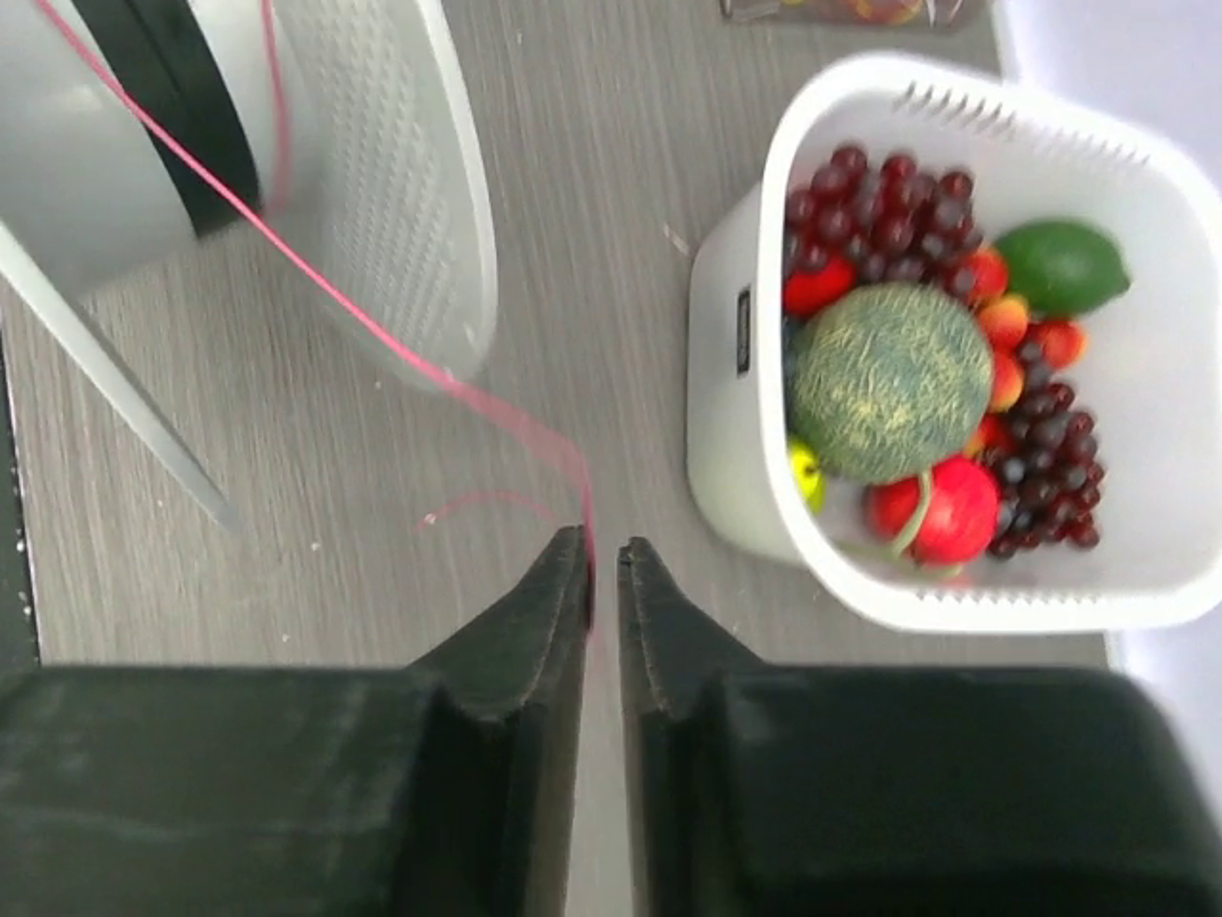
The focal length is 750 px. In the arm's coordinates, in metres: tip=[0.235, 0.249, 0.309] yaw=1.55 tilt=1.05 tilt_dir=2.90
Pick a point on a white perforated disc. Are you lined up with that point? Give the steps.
White perforated disc: at (392, 220)
Spot straight below the gripper: (421, 556)
Offset right in the image ~ -0.042 m
Offset up in the image ~ 0.067 m
Image right, in the arm's axes = (cos(yaw), sin(yaw)) = (cos(1.55), sin(1.55)) = (0.021, 1.000)
Image up, in the arm's axes = (-sin(yaw), cos(yaw)) = (-1.000, 0.021)
Move = offset right * image right + offset up * image up = -0.042 * (0.021, 1.000) + 0.067 * (-1.000, 0.021) = (-0.068, -0.041) m
Goal = tip + move = (0.235, 0.249) + (-0.068, -0.041) = (0.167, 0.208) m
Distance to move = sqrt((-0.068)**2 + (-0.041)**2) = 0.079 m
Lined up (within 0.02 m)? 0.079 >= 0.02, so no
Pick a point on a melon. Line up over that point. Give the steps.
Melon: at (888, 386)
Spot straight below the gripper: (421, 556)
Offset right in the image ~ 0.226 m
Offset up in the image ~ 0.092 m
Image right, in the arm's axes = (cos(yaw), sin(yaw)) = (cos(1.55), sin(1.55)) = (0.021, 1.000)
Image up, in the arm's axes = (-sin(yaw), cos(yaw)) = (-1.000, 0.021)
Move = offset right * image right + offset up * image up = 0.226 * (0.021, 1.000) + 0.092 * (-1.000, 0.021) = (-0.087, 0.228) m
Goal = tip + move = (0.235, 0.249) + (-0.087, 0.228) = (0.148, 0.477) m
Distance to move = sqrt((-0.087)**2 + 0.228**2) = 0.244 m
Already lined up (within 0.02 m)? 0.244 >= 0.02, so no
